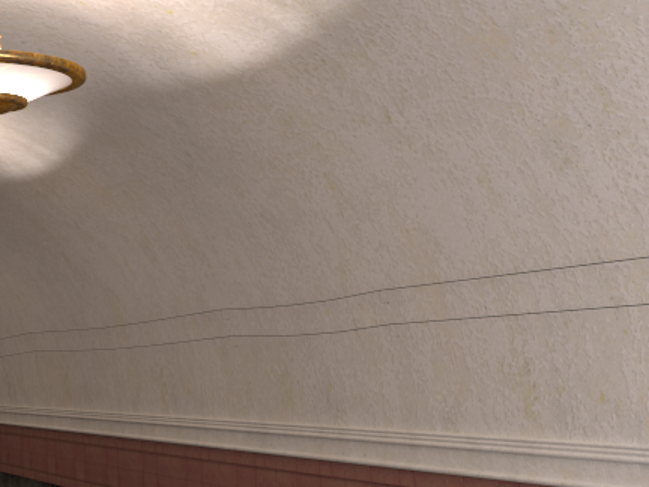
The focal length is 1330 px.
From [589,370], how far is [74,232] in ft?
24.0

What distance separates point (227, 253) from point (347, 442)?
1962 mm

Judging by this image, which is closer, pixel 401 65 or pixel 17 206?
pixel 401 65

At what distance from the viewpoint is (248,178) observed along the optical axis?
953cm

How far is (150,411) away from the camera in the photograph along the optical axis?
1328cm

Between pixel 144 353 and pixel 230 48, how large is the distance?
18.7 feet

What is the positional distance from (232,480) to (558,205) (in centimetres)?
549

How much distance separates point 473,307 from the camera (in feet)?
26.0

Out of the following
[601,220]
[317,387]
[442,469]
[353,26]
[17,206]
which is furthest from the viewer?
[17,206]

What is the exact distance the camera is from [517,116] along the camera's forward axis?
6767mm

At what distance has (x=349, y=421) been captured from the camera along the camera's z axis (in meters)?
9.56

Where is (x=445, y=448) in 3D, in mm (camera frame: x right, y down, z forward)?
(769, 1304, 8387)

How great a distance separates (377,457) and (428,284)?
1.54m

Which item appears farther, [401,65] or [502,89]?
[401,65]

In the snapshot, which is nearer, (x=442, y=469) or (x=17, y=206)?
(x=442, y=469)

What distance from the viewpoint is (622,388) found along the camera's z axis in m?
6.84

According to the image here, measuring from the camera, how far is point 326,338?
31.9 feet

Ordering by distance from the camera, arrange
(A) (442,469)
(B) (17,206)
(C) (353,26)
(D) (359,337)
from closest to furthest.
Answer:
(C) (353,26), (A) (442,469), (D) (359,337), (B) (17,206)

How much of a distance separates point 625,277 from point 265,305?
4.31 metres

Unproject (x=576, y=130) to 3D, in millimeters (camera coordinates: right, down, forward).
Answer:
(1223, -549, 6480)

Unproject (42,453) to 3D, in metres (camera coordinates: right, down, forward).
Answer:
(-3.56, 2.65, 16.86)

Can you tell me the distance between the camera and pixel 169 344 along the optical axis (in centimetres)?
1257

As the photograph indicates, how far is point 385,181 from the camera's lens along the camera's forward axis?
814 cm
